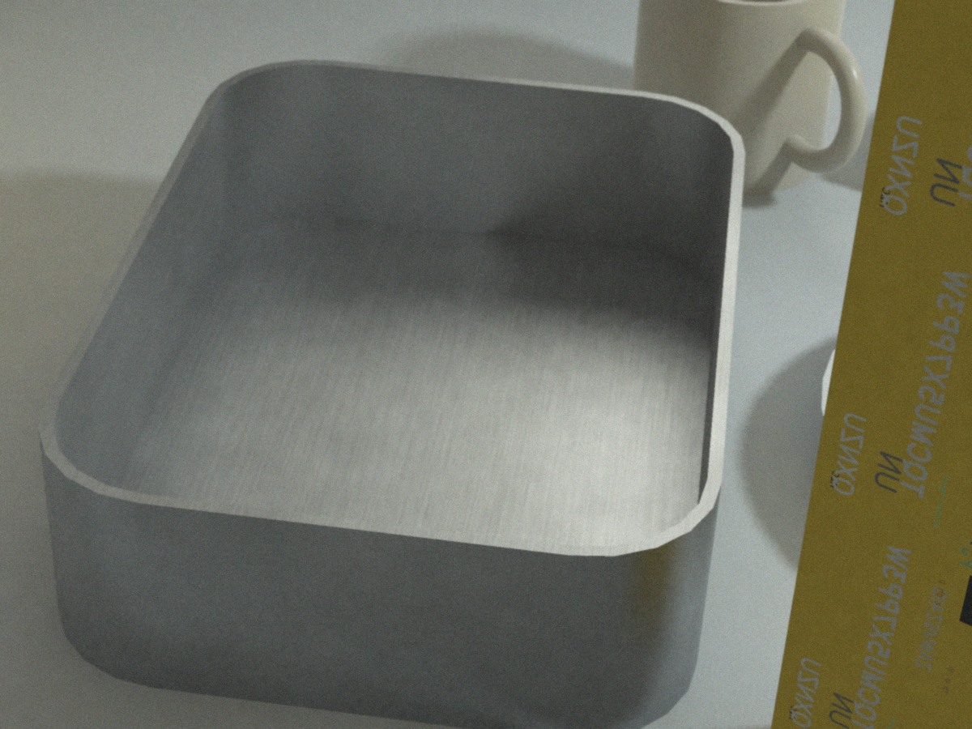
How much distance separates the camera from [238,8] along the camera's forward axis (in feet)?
3.143

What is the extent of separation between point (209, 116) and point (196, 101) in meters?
0.157

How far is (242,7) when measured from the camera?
0.959 meters

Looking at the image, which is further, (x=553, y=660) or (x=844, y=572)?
(x=553, y=660)

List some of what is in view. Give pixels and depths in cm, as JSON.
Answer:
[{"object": "bin", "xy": [411, 388], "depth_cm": 71.4}]

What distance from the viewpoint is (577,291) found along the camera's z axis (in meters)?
0.768

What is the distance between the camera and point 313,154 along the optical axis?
78.7 cm

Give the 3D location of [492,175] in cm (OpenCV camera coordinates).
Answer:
(0.2, -7.3, 78.3)

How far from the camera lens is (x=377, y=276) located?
771 millimetres

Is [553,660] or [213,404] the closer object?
[553,660]

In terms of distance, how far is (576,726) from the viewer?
580mm

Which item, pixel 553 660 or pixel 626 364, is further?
pixel 626 364

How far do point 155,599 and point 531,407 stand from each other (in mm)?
180

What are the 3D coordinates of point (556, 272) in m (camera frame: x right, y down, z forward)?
(0.027, -0.035, 0.778)

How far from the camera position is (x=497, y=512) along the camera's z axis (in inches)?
26.00

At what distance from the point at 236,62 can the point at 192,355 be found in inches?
9.09

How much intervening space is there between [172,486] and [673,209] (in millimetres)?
229

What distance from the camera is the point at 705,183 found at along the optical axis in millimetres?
757
